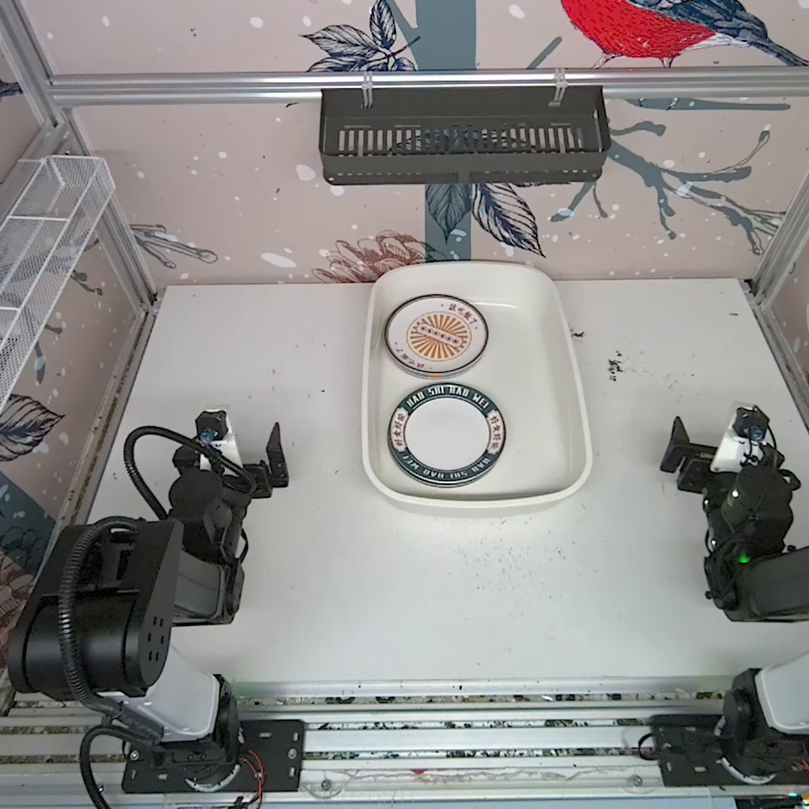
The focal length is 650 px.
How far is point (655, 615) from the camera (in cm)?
84.8
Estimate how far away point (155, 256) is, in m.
1.22
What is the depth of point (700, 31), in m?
0.92
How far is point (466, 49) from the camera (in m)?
0.94
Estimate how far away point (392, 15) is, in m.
0.91
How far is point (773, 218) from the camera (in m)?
1.16
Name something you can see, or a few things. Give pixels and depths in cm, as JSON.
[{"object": "orange sunburst plate", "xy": [429, 336], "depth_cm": 113.3}, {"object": "black hanging wire basket", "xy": [367, 136], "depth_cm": 95.6}, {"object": "horizontal aluminium frame bar", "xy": [456, 85], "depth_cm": 92.7}]
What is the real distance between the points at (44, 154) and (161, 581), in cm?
71.0
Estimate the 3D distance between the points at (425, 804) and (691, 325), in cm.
86.9
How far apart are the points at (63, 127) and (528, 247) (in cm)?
79.1
